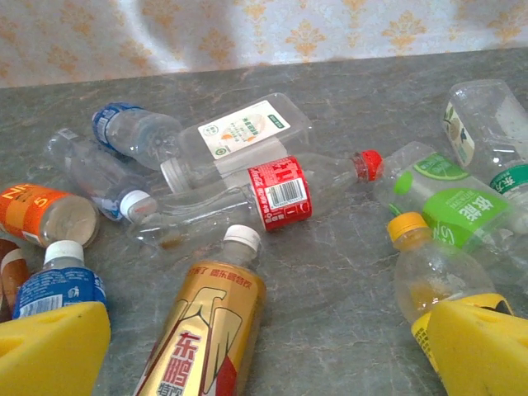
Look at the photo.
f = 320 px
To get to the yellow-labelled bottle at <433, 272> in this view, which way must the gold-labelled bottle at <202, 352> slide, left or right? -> right
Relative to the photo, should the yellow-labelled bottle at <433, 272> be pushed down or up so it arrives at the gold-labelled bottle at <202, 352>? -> down
